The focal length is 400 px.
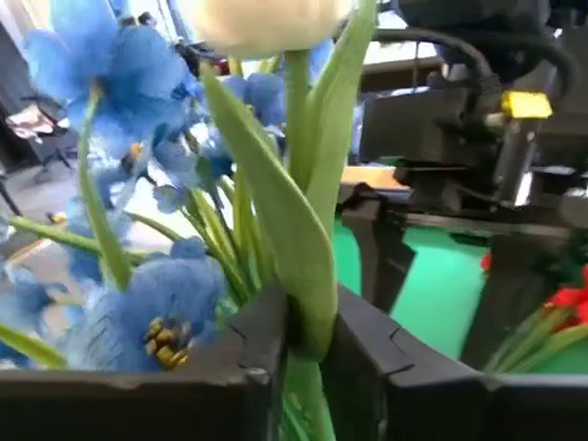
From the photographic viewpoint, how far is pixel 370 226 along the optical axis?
252 millimetres

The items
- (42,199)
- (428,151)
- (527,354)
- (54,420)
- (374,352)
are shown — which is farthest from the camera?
(42,199)

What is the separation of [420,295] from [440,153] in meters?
0.30

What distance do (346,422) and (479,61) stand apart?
0.18 metres

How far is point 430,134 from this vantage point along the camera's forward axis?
18.5 cm

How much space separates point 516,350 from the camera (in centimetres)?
34.9

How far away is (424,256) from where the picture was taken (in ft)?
1.68

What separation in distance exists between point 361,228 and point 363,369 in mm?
194

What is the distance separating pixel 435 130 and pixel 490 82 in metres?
0.04

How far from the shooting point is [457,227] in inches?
8.93

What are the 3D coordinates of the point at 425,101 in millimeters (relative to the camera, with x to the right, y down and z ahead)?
(60, -55, 187)

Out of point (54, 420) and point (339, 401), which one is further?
point (339, 401)

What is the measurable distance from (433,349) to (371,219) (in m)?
0.19

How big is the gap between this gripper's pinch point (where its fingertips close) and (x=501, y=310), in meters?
0.14

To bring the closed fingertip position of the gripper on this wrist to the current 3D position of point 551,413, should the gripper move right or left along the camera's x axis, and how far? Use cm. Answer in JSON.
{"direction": "right", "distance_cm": 2.0}

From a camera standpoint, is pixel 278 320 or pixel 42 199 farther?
pixel 42 199

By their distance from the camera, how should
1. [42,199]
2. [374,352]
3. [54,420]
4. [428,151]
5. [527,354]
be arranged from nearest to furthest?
[54,420] → [374,352] → [428,151] → [527,354] → [42,199]

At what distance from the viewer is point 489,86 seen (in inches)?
7.42

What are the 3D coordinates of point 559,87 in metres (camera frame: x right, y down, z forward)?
(0.137, -0.069, 0.215)

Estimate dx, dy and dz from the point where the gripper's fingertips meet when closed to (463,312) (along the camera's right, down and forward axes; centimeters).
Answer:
(17.2, 7.6, 31.1)

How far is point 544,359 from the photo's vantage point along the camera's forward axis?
34.9 cm

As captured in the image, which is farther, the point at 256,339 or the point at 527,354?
the point at 527,354

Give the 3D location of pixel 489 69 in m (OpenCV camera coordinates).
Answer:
(0.093, -0.072, 0.196)

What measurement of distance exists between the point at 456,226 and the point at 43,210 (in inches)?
158.70

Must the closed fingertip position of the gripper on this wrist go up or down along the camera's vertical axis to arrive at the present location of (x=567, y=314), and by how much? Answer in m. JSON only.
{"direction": "down", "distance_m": 0.062}

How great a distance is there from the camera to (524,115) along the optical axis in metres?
0.19

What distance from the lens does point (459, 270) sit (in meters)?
0.48
